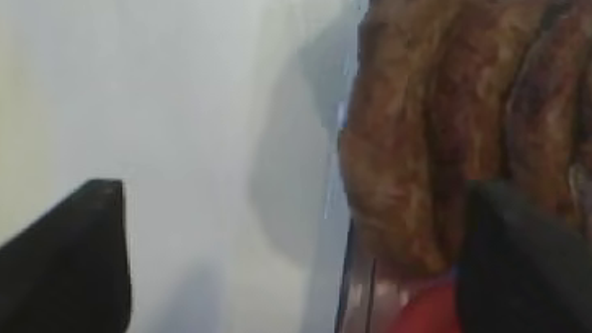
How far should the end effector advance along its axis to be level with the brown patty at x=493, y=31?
10.1 centimeters from the fingertips.
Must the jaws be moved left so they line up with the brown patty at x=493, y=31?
no
